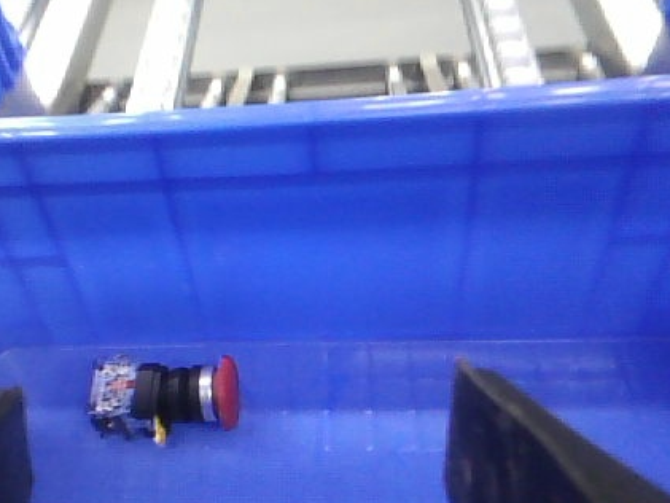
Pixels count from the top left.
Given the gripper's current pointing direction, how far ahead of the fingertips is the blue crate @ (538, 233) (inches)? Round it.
10 inches ahead.
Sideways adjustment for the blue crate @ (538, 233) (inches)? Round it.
6 inches right or so.
